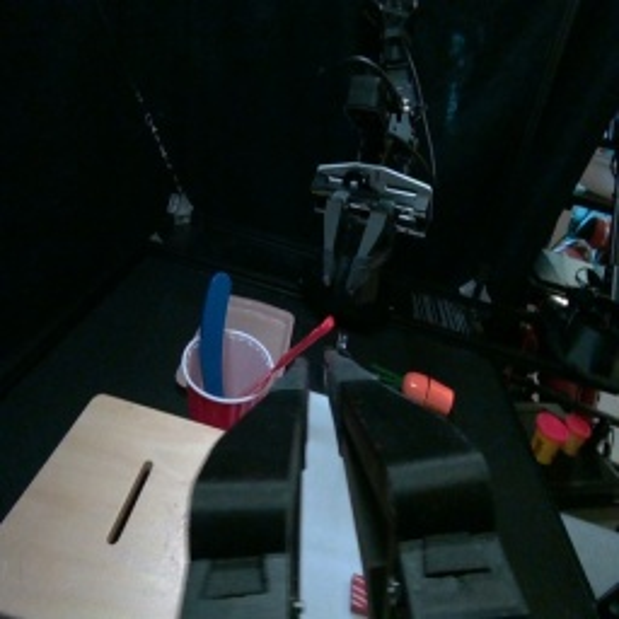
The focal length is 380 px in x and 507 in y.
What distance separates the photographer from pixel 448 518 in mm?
71

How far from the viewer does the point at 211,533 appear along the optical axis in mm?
69

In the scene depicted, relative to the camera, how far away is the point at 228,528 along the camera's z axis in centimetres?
6.9

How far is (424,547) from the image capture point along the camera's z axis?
0.070m

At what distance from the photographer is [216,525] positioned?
0.069m

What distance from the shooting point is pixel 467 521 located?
71 millimetres

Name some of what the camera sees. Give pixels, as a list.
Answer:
- wooden board [134, 460]

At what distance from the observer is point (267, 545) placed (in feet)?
0.228
